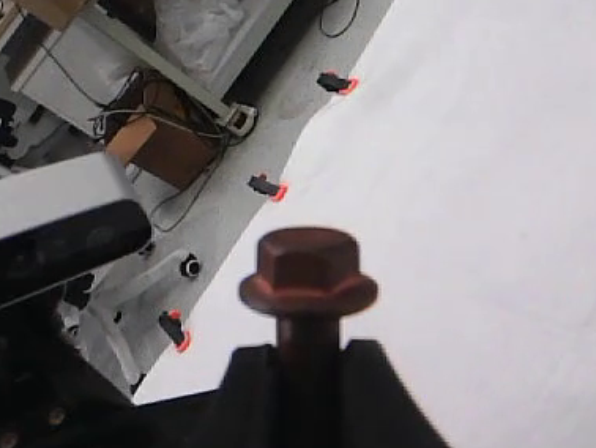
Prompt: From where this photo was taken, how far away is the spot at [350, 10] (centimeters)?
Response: Approximately 236.3 centimeters.

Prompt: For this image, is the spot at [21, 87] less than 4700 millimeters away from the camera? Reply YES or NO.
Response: YES.

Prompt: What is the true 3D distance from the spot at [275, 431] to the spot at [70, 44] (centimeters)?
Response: Around 277.0 centimeters, point to point.

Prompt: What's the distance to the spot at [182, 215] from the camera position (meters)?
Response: Close to 2.542 meters.

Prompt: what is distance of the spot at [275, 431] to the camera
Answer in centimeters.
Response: Its depth is about 10.4 centimeters.

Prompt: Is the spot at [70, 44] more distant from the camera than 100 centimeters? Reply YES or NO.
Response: YES.

